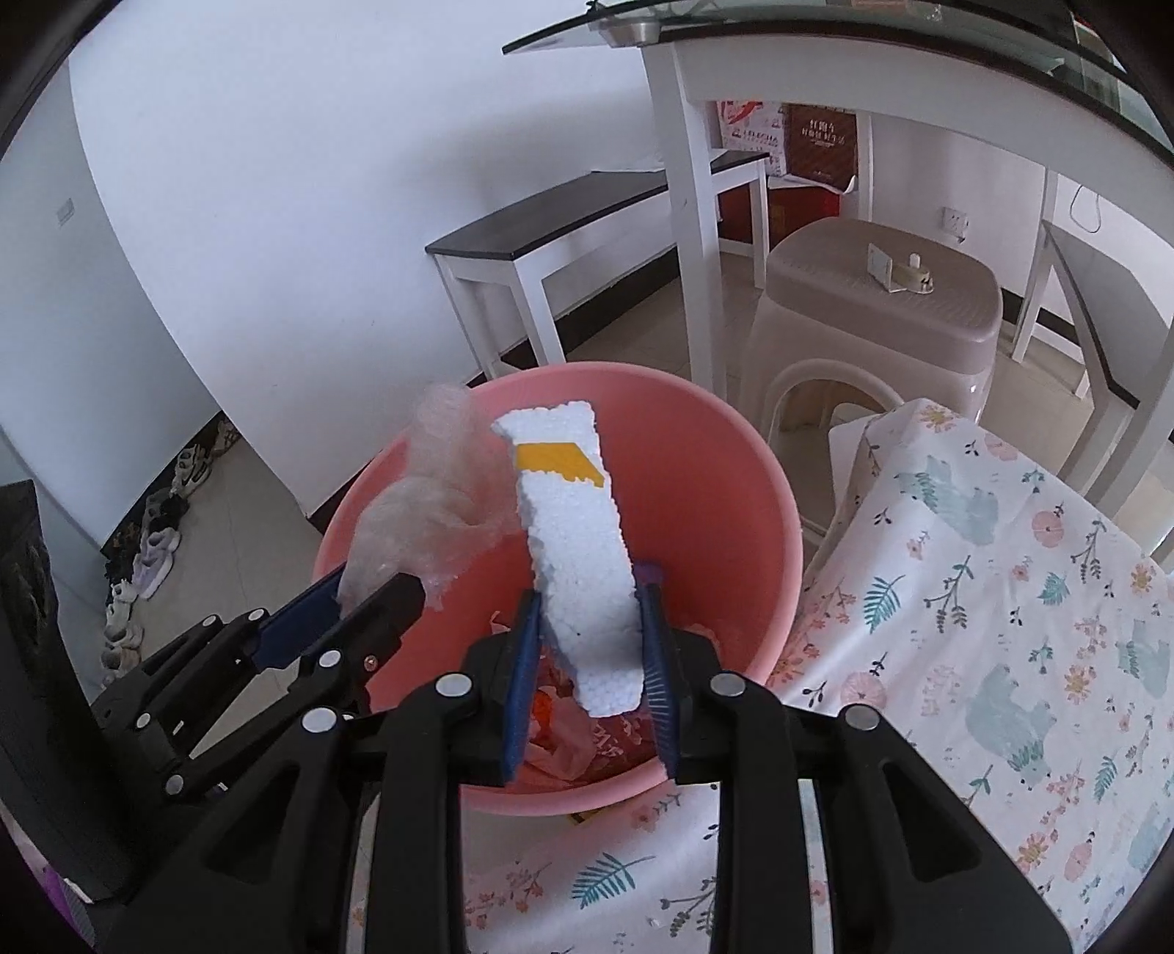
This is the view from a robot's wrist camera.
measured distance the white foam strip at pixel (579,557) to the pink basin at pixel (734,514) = 0.110m
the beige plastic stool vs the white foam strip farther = the beige plastic stool
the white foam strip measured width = 0.026m
